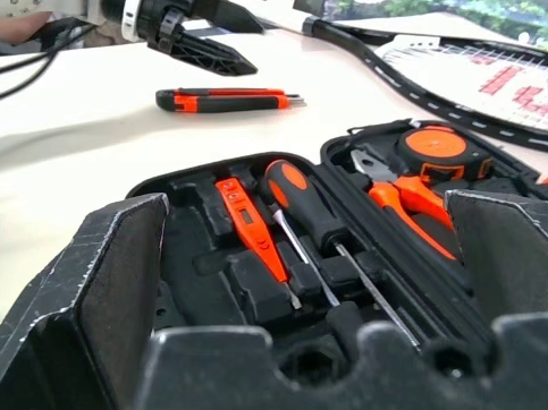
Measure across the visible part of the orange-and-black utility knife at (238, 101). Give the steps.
Real size ≈ 15.2 cm
Endpoints: (156, 101), (303, 101)
Size in the image = 303 - 156 = 147 px
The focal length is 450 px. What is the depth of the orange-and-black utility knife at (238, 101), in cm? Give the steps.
Depth = focal length * real size / size in the image = 450 * 15.2 / 147 = 46.5 cm
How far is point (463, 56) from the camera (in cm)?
60.5
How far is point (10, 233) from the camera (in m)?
0.300
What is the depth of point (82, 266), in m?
0.063
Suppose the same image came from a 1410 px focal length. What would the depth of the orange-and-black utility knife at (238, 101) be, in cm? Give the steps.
Depth = focal length * real size / size in the image = 1410 * 15.2 / 147 = 145.8 cm
